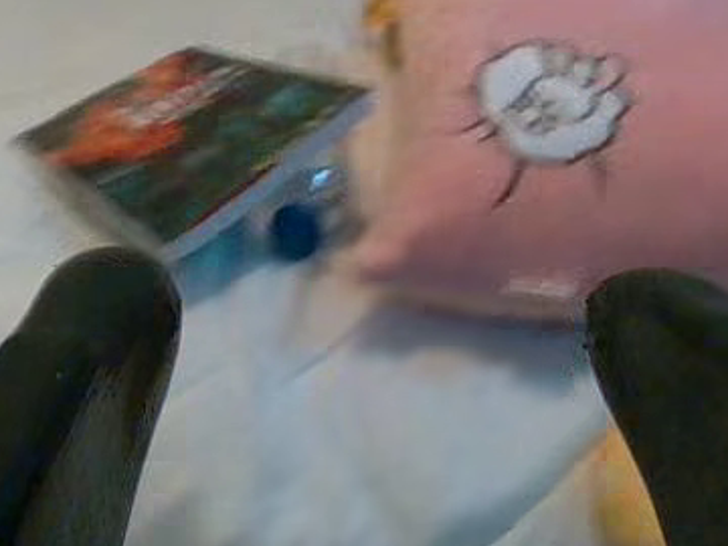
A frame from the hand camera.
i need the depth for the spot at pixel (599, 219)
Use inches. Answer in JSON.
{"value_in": 14.6}
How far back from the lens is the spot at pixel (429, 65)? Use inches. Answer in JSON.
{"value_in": 17.8}
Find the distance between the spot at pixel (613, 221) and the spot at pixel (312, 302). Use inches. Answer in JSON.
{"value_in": 6.0}
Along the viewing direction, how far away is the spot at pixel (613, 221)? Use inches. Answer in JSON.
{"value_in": 14.5}
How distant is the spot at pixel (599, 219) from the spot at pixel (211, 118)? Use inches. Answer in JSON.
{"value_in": 8.9}
